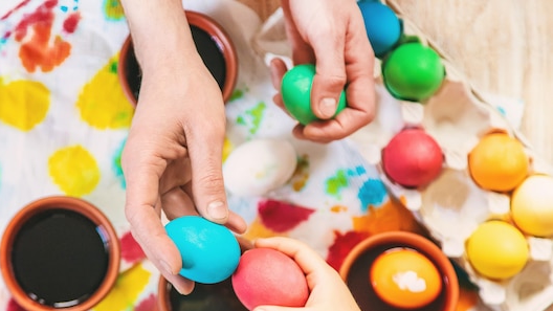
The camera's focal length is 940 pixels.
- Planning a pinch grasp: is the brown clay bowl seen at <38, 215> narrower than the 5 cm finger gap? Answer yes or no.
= No.
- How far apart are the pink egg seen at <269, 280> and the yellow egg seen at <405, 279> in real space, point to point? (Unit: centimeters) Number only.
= 14.4
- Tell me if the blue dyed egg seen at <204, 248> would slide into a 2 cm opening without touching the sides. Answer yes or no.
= No.
